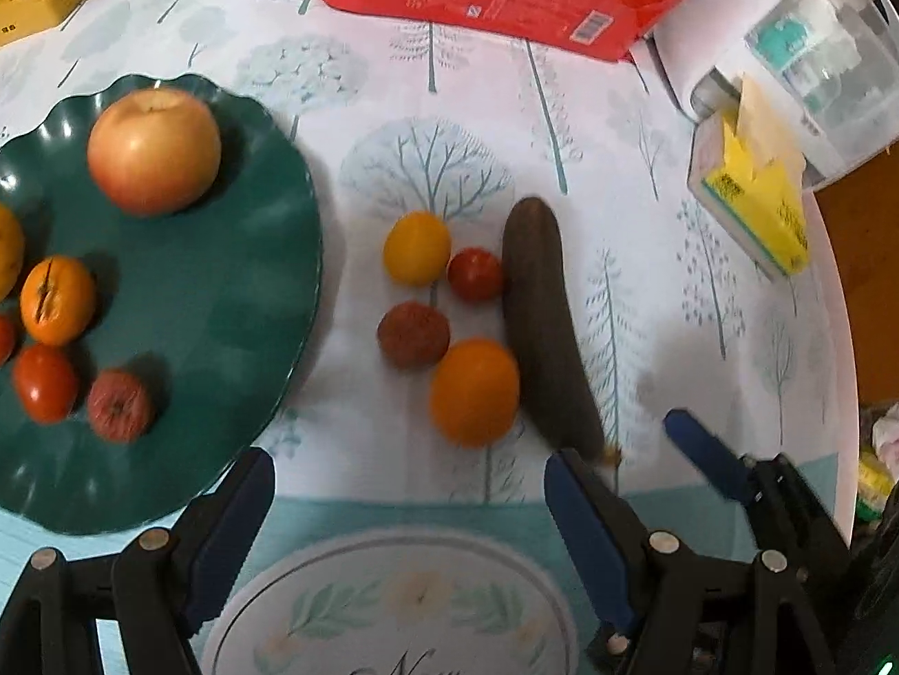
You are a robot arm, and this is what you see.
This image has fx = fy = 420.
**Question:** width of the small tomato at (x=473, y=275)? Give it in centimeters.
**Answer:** 2.7 cm

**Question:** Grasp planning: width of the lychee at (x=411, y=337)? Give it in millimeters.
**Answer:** 32 mm

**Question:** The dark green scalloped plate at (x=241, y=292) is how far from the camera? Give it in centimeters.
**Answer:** 18.4 cm

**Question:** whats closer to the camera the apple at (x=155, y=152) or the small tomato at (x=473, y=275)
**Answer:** The apple

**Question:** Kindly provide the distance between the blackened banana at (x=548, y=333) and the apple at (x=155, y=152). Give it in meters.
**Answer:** 0.190 m

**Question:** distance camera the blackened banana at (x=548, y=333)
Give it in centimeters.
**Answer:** 18.6 cm

